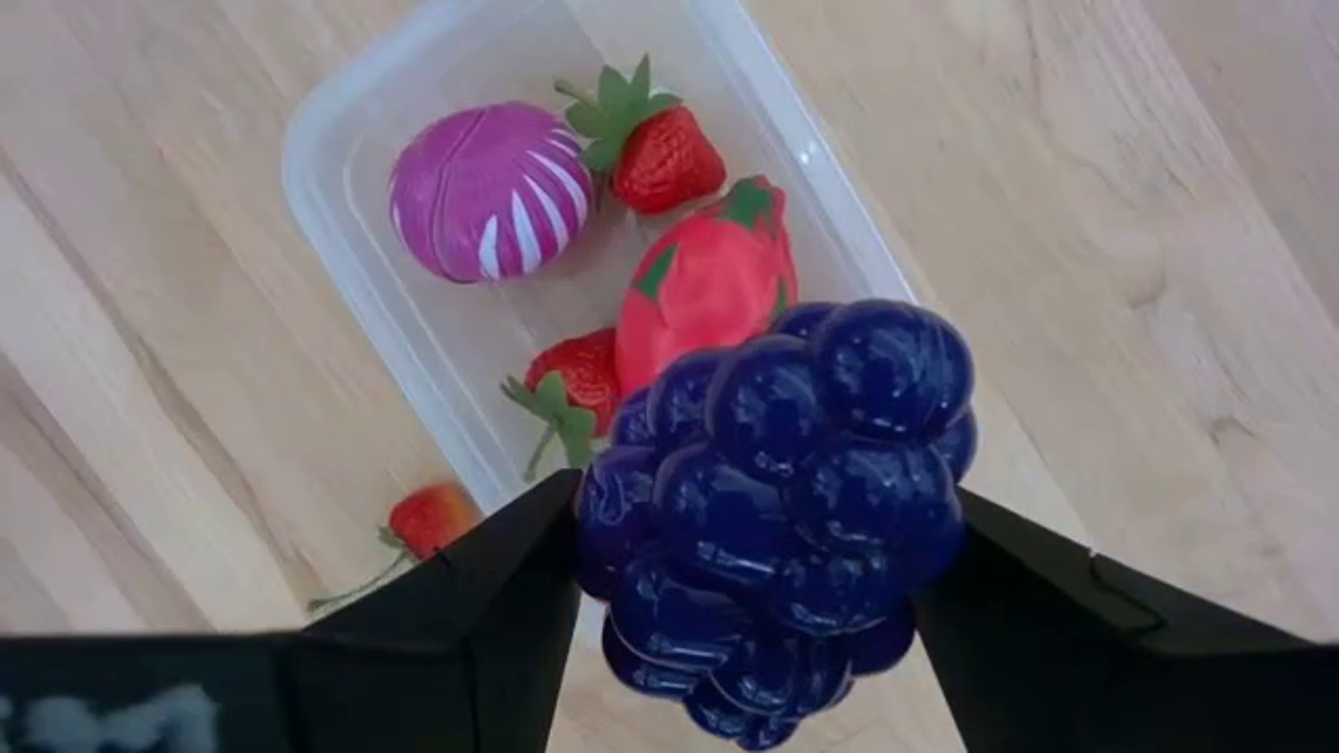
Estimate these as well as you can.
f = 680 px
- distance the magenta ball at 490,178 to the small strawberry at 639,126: 4.4 cm
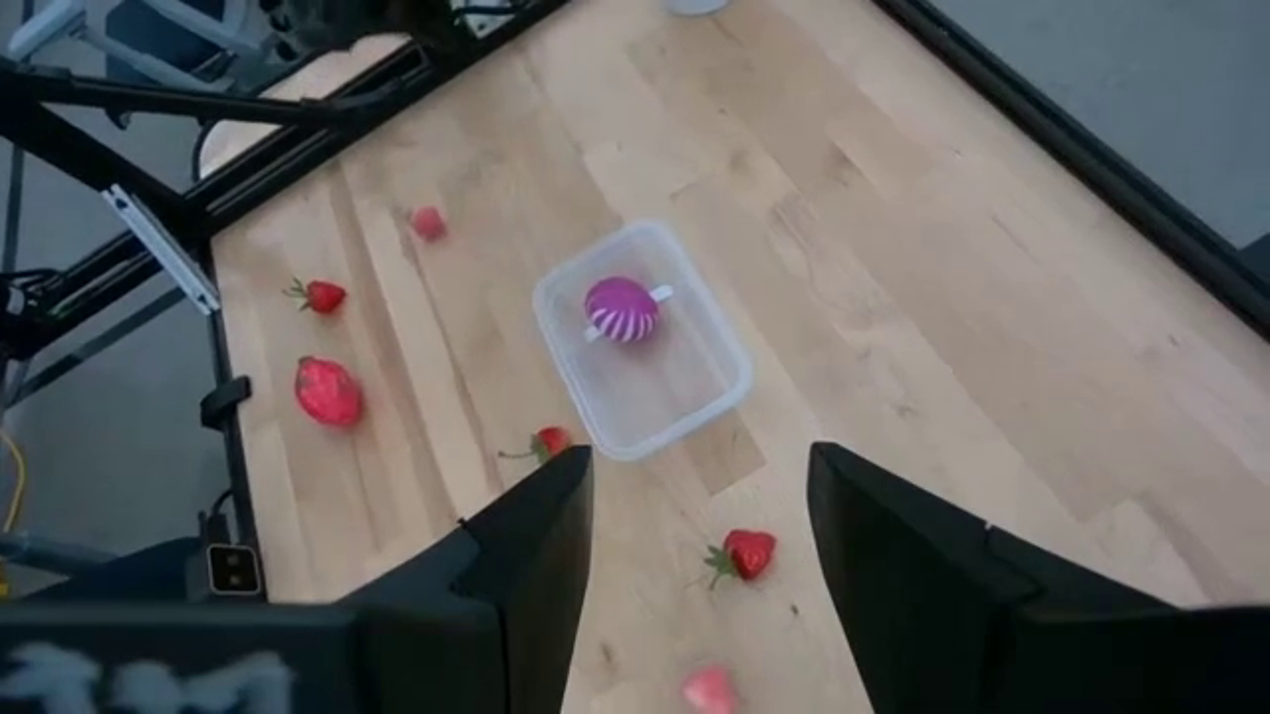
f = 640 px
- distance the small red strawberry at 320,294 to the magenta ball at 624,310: 33.4 cm
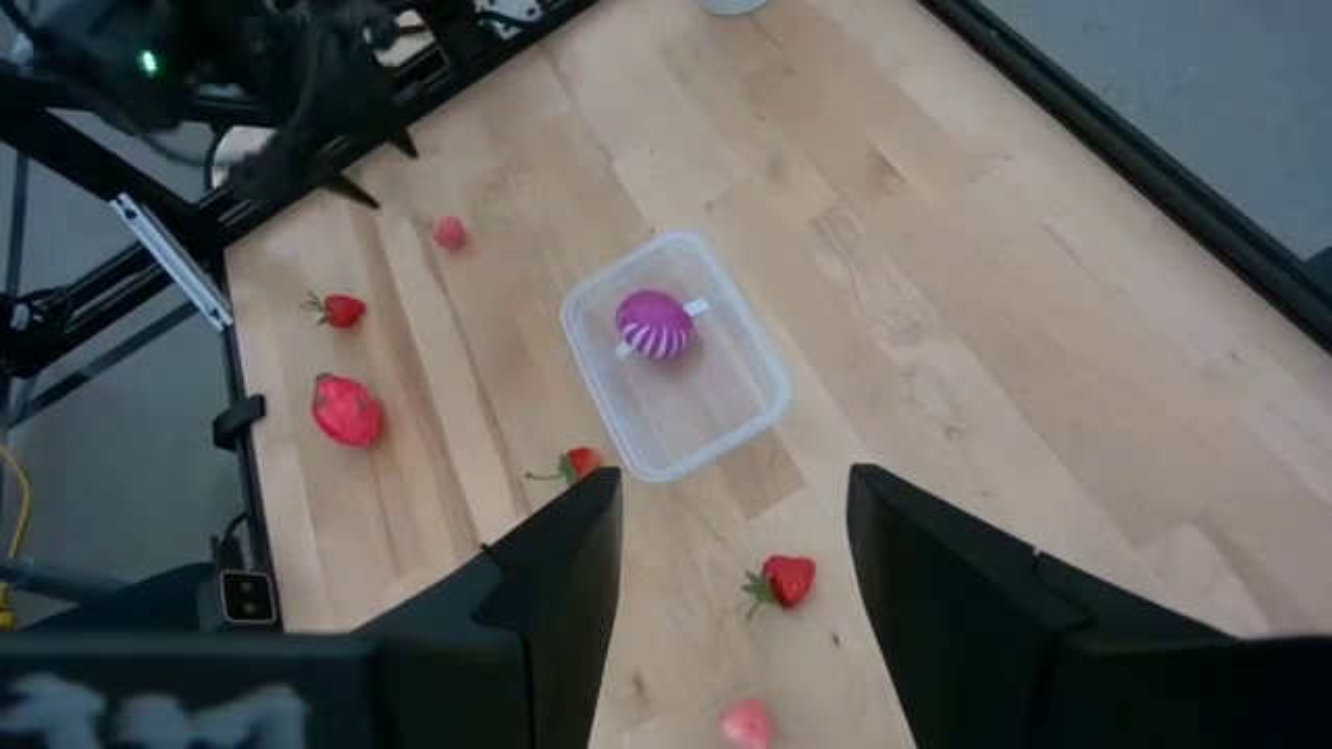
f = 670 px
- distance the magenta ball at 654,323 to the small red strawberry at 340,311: 33.1 cm
